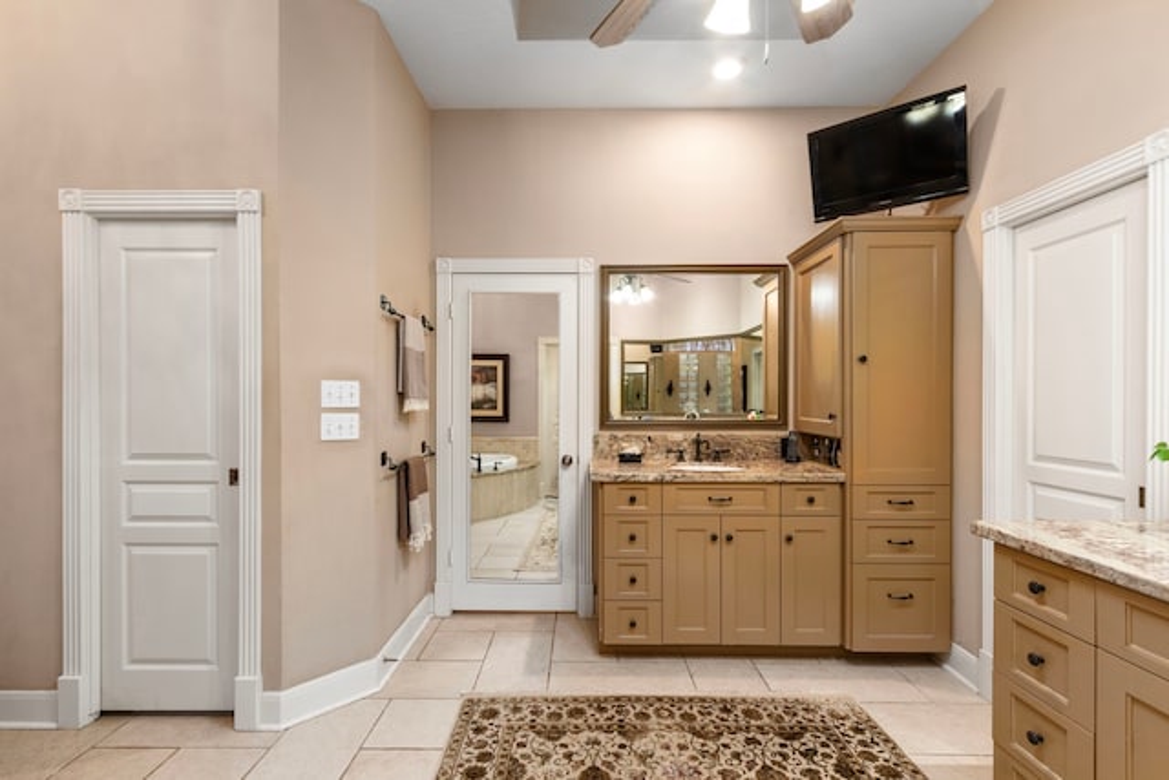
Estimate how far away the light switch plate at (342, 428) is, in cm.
240.6
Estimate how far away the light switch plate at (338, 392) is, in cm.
240.2
